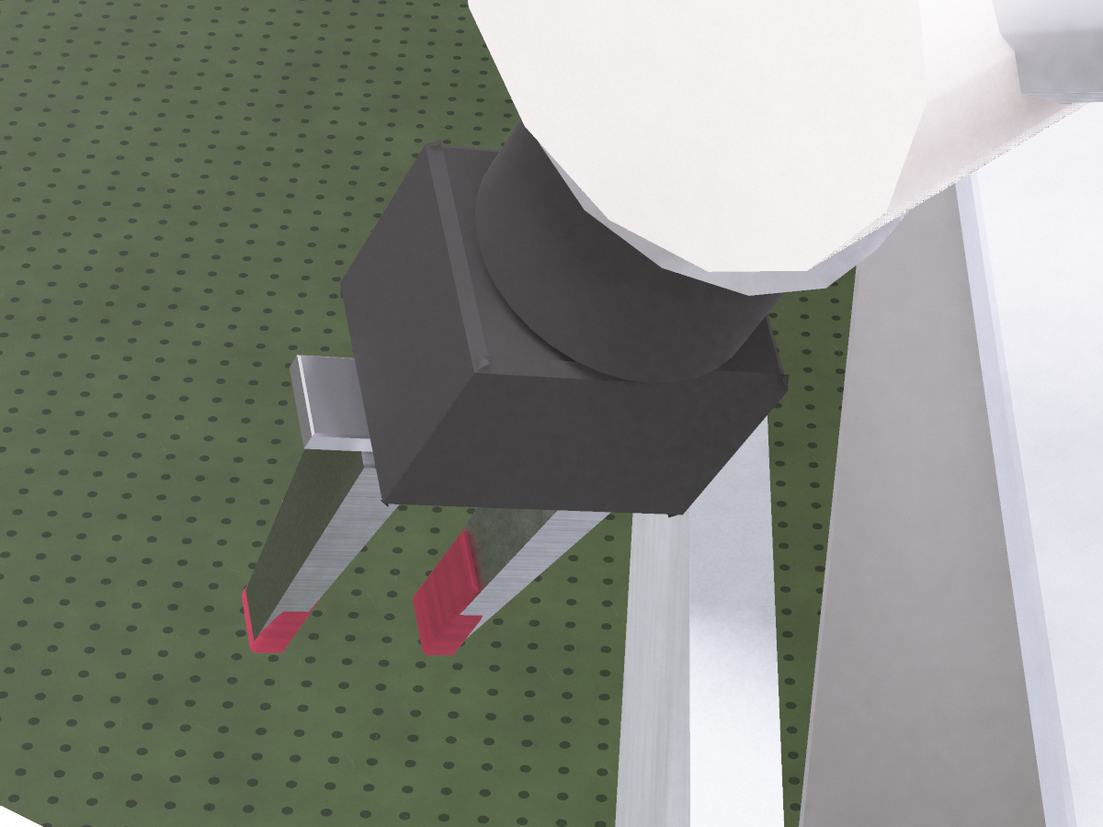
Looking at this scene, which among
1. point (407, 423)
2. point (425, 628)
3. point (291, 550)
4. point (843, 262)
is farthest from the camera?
point (425, 628)

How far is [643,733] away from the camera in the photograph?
1.111 metres

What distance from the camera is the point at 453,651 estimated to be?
744 millimetres

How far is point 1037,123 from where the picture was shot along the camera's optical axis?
0.517 m

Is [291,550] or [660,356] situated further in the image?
[291,550]

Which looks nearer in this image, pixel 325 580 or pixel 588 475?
pixel 588 475

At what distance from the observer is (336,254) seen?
2.536m

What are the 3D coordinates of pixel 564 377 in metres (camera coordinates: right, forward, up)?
(0.003, 0.605, 0.007)

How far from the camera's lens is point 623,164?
529 mm

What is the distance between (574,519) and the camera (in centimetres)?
69.0

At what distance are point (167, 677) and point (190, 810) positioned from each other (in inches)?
5.28

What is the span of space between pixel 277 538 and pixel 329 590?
1477mm

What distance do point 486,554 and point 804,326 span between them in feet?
5.803

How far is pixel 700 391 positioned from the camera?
2.035 ft

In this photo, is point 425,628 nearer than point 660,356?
No

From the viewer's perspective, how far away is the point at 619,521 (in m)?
2.252

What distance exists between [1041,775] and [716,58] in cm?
42.5

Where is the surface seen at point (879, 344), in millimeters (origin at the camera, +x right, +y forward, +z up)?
(153, 1449, 32)

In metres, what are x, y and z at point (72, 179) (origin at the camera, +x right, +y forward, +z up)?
(-0.405, 2.619, 0.198)

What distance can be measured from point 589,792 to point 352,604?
0.820 ft

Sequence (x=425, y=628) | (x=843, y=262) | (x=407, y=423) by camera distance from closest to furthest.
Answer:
(x=843, y=262)
(x=407, y=423)
(x=425, y=628)

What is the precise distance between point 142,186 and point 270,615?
193.9 centimetres

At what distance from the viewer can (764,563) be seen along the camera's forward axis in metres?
0.737
